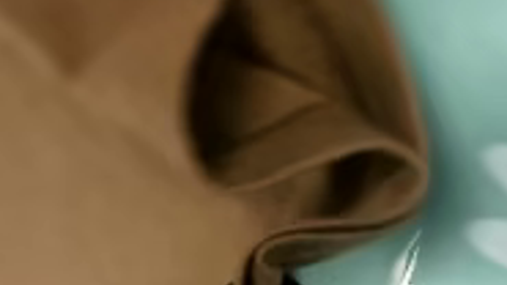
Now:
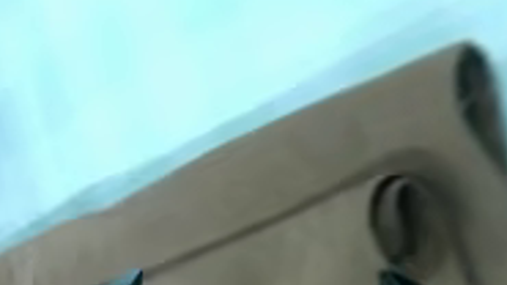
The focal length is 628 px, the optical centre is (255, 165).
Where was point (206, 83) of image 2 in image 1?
out of view
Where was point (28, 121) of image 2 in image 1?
out of view
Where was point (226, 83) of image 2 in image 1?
out of view
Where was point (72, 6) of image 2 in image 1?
out of view
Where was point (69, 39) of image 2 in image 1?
out of view
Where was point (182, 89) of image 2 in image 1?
out of view
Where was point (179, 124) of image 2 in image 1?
out of view
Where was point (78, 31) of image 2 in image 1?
out of view
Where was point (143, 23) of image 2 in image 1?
out of view
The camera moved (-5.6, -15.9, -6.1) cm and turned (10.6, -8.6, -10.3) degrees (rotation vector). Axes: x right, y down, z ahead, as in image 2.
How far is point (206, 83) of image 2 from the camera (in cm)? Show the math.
Match in image 1: out of view, so can't triangulate
Estimated depth ≈ 27.3 cm
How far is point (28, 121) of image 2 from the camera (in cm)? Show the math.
Match in image 1: out of view, so can't triangulate
Estimated depth ≈ 41.1 cm
